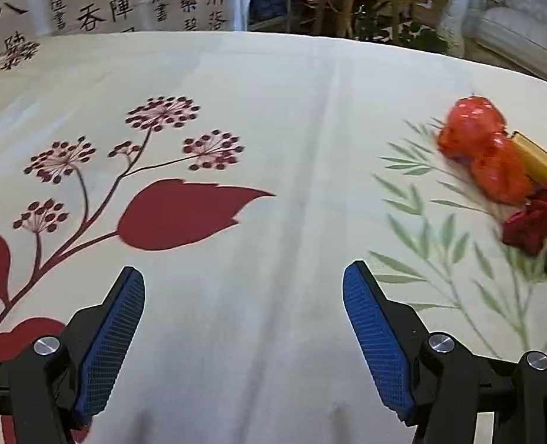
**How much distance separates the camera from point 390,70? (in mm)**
326

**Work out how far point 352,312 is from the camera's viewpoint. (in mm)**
114

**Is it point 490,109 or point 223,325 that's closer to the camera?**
point 223,325

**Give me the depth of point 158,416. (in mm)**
122

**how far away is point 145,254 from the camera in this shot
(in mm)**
173

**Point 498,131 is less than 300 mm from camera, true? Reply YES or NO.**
YES

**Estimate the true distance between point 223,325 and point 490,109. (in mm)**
206

